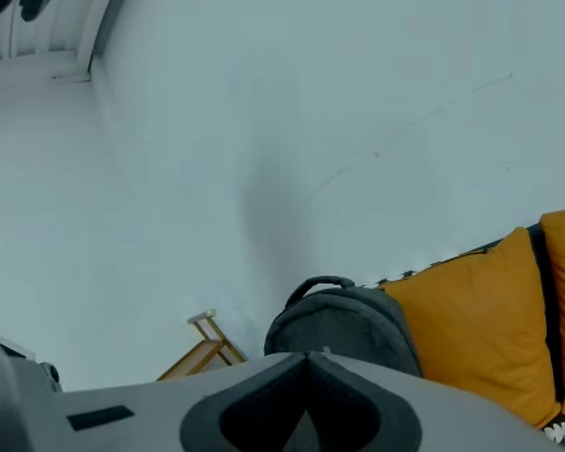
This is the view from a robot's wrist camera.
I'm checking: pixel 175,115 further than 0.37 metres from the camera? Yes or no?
yes
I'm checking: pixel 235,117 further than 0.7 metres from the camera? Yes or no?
no
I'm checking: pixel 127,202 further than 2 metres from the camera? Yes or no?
no
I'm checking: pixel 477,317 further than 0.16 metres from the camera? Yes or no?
yes
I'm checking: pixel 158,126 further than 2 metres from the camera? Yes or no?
no
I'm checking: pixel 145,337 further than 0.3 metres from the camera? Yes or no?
yes
